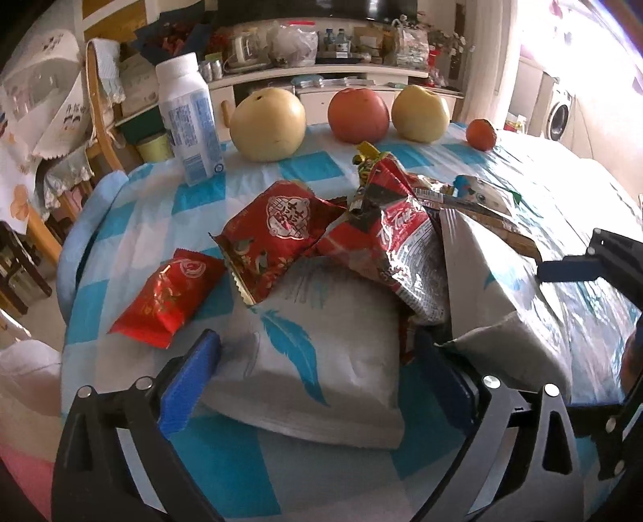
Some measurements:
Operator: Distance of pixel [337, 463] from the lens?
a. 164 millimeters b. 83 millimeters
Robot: b
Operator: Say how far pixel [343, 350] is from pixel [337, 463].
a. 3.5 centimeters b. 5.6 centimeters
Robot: b
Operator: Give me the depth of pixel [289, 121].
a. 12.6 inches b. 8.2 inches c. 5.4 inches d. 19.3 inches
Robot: b
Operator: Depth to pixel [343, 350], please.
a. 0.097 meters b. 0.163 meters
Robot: a
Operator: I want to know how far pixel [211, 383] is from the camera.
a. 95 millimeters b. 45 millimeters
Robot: a
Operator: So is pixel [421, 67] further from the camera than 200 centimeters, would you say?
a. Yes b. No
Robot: b
